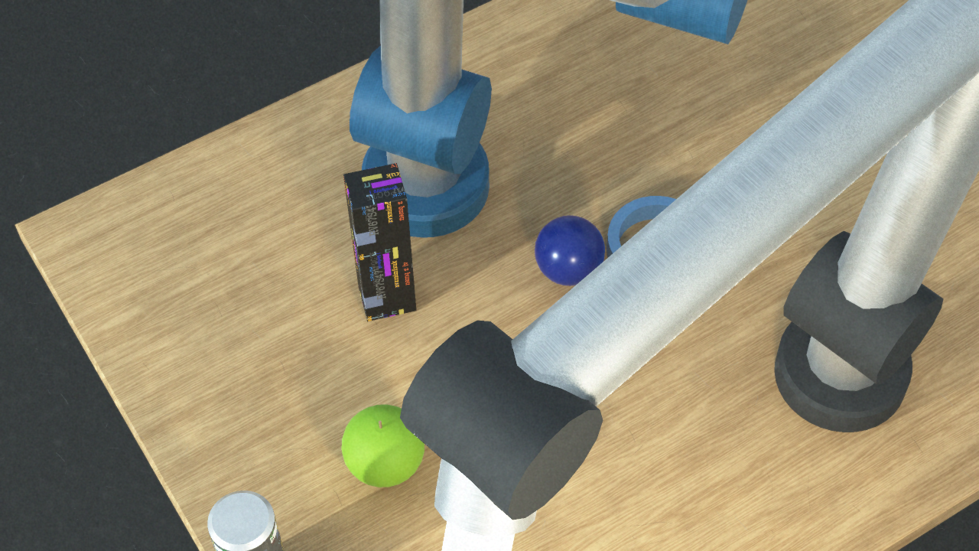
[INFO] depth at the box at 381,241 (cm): 147
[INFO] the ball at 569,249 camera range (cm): 154
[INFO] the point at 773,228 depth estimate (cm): 112
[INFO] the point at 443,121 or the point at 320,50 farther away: point at 320,50
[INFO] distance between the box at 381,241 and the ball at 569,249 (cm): 18
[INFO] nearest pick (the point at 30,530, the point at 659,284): point at 659,284
